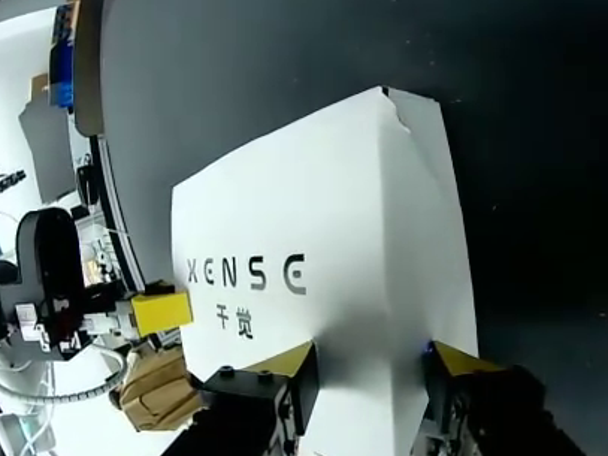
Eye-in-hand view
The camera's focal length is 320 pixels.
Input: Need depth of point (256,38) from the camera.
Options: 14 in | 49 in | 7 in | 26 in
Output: 7 in
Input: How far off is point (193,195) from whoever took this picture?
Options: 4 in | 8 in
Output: 8 in
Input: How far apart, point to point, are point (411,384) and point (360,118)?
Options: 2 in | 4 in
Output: 4 in
